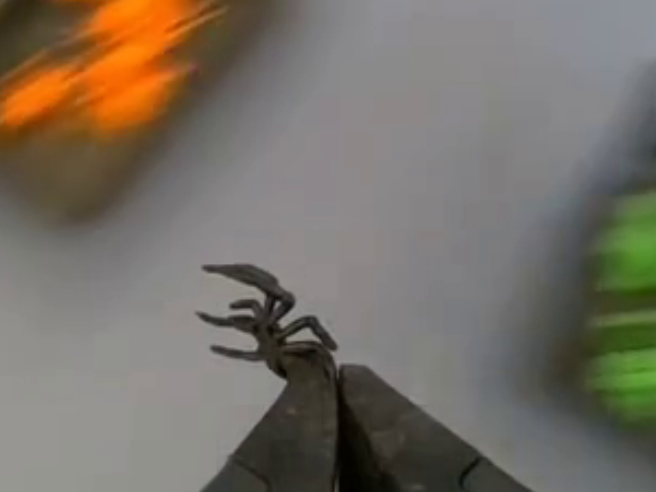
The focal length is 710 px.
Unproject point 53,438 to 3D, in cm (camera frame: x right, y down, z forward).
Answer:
(-8.5, 5.9, 20.7)

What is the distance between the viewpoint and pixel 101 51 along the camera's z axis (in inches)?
9.86

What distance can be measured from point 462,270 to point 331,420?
17.2 cm

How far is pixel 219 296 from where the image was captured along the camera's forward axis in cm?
23.2

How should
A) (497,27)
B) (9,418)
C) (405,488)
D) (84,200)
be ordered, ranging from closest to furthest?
1. (405,488)
2. (9,418)
3. (84,200)
4. (497,27)

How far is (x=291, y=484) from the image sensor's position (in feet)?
0.22

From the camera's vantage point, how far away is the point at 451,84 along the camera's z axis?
0.28 m

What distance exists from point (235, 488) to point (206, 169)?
190 mm

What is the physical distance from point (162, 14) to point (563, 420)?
198 mm

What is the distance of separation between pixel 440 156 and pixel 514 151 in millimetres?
28

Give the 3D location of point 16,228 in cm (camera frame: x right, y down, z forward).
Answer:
(-10.5, -0.6, 22.7)

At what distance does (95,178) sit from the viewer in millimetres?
237

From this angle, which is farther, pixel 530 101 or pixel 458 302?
pixel 530 101

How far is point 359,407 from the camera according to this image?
89 millimetres

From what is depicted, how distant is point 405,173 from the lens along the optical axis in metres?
0.26

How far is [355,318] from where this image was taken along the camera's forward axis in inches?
9.36

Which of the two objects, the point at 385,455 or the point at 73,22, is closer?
the point at 385,455

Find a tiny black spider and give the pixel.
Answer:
[267,318]
